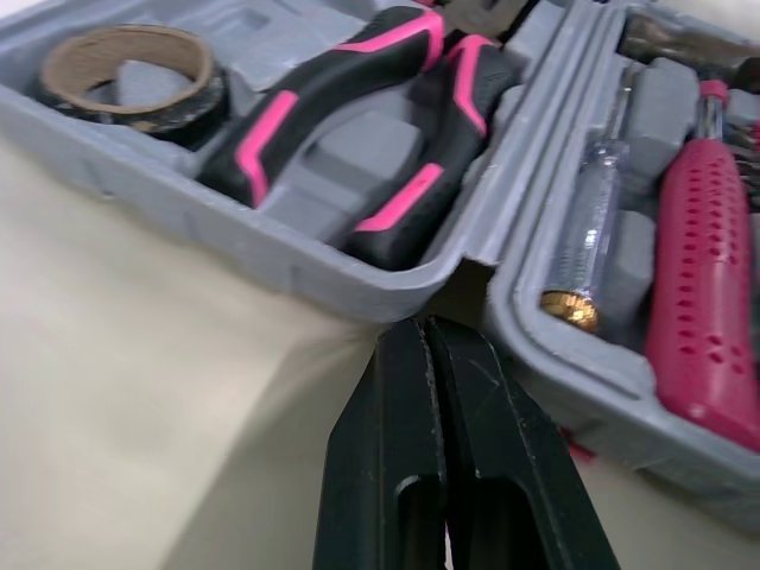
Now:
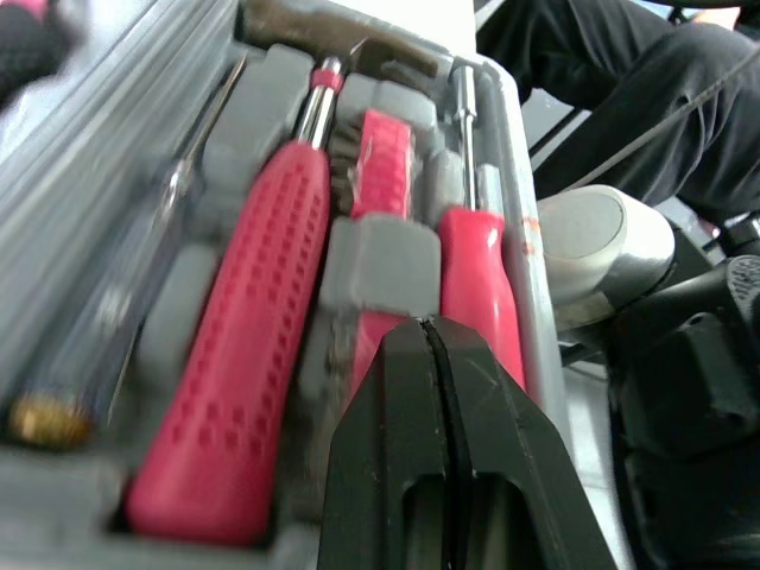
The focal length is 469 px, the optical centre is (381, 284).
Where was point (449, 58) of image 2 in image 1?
out of view
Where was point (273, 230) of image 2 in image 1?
[718, 206]
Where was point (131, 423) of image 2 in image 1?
[630, 338]
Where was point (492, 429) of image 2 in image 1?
on the gripper
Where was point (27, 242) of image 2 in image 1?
[547, 182]
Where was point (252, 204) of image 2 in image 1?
[690, 183]
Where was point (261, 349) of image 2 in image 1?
[742, 300]
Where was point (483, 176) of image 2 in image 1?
out of view
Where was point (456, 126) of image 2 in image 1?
out of view
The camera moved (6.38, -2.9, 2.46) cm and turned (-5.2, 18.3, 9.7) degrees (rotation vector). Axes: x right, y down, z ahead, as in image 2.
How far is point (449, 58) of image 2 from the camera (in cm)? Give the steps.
Match in image 1: out of view, so can't triangulate
Estimated depth ≈ 18.3 cm
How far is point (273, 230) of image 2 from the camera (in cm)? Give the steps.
Match in image 1: (718, 206)
Lens distortion: small
Without the rotation = (718, 206) rotated by (5.2, -18.3, -9.7) degrees = (515, 139)
Parallax in x = 515 - 273 = 242 px
Pixels from centre = 515 - 381 = 134 px
Depth = (focal length × move right - pixels from centre × move ahead) / parallax = (469 × 6.38 - 134 × 2.46) / 242 = (2992.22 - 329.64) / 242 = 2662.58 / 242 = 11.0 cm
